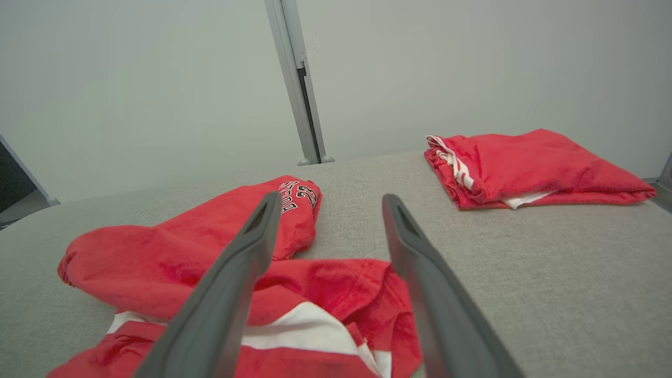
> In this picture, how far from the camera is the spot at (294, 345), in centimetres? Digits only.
15.2
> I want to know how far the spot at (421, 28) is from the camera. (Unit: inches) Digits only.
22.5
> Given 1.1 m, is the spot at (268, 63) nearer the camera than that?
Yes
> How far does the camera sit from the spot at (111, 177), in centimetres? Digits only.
83.7
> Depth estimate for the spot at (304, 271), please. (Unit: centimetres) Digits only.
18.1
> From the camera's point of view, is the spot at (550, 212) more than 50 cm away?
No
